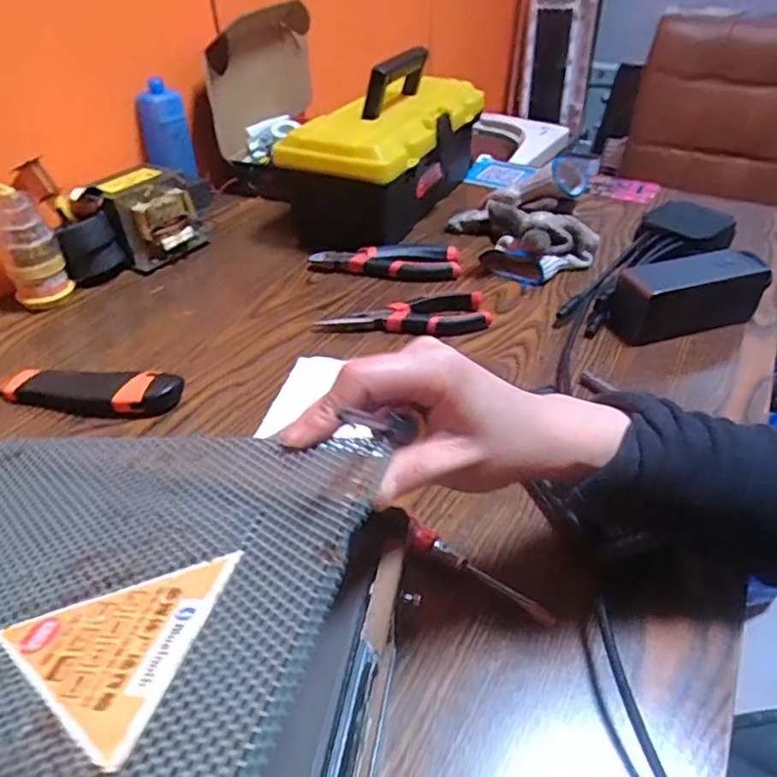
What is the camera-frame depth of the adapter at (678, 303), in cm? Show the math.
Opposite edges: (608, 313), (771, 276)
Actual size across the view ≈ 15.8 cm
Apparent size = √((771 − 608)² + (313 − 276)²) = 167 px
Focal length ≈ 610 px
Distance = focal length × actual size ÷ apparent size = 610 × 15.8 ÷ 167 = 57.7 cm
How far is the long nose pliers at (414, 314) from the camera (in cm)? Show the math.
Opposite edges: (317, 330), (480, 309)
Actual size across the view ≈ 15.5 cm
Apparent size = √((480 − 317)² + (330 − 309)²) = 164 px
Distance = focal length × actual size ÷ apparent size = 610 × 15.5 ÷ 164 = 57.7 cm
